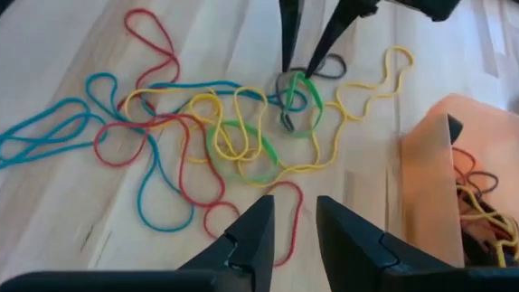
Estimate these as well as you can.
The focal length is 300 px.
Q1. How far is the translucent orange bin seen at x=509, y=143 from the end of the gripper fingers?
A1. around 0.299 m

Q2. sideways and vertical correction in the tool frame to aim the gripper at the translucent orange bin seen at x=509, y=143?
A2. 0.229 m to the right and 0.032 m down

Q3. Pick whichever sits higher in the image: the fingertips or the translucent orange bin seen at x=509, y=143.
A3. the translucent orange bin seen at x=509, y=143

